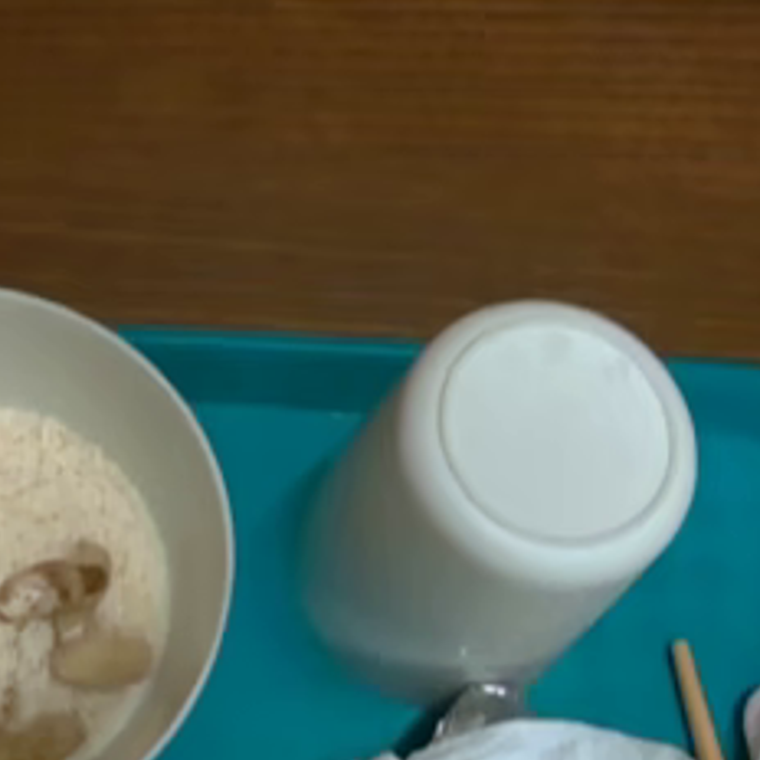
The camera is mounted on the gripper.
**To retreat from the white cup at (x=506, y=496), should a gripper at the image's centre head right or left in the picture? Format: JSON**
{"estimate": "left"}

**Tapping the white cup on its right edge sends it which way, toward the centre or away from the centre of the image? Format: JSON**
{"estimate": "toward the centre"}

